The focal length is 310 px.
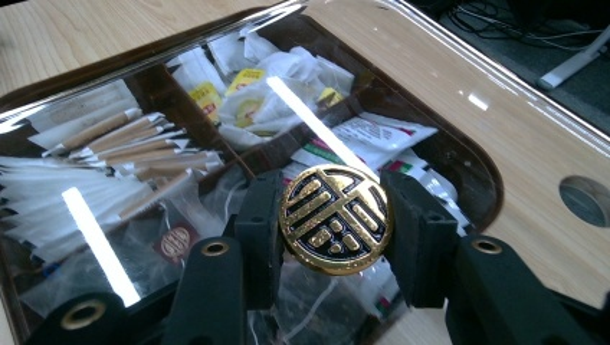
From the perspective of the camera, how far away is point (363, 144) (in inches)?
8.61

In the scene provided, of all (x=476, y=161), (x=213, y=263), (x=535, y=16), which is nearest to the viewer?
(x=213, y=263)

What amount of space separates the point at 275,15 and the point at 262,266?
26.7cm

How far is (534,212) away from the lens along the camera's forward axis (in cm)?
25.4

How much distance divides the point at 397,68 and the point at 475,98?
8.7 centimetres

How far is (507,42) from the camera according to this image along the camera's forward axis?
151.7cm

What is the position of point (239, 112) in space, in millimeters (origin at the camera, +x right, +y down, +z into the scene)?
(-47, -43, 228)

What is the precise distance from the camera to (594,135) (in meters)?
0.306

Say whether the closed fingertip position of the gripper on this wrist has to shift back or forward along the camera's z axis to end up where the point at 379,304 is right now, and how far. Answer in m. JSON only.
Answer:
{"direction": "forward", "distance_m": 0.048}

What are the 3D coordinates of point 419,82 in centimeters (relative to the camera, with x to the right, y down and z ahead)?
(12.3, -9.6, 33.3)

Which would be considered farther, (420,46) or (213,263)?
(420,46)

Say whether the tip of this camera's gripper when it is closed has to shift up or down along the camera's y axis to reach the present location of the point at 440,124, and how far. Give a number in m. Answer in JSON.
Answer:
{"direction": "up", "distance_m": 0.040}

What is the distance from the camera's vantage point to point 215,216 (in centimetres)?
17.2

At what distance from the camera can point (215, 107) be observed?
0.246m

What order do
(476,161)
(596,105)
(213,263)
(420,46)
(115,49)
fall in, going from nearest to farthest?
1. (213,263)
2. (476,161)
3. (115,49)
4. (420,46)
5. (596,105)

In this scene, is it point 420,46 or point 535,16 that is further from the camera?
point 535,16

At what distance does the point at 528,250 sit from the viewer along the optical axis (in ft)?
0.769

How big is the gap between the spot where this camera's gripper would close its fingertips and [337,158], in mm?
100

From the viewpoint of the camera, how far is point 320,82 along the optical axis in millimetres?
262

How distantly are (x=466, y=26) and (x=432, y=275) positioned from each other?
6.083 feet

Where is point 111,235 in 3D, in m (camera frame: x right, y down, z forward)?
(-0.103, 0.034, 0.166)

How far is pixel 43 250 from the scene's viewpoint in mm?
161

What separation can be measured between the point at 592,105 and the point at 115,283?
176.4cm

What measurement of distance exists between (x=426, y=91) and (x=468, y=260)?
0.976 ft

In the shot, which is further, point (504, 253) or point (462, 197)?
point (462, 197)

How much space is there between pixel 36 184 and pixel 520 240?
0.329 metres

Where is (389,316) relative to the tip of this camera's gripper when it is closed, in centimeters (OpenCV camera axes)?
(3.2, 6.3, 3.8)
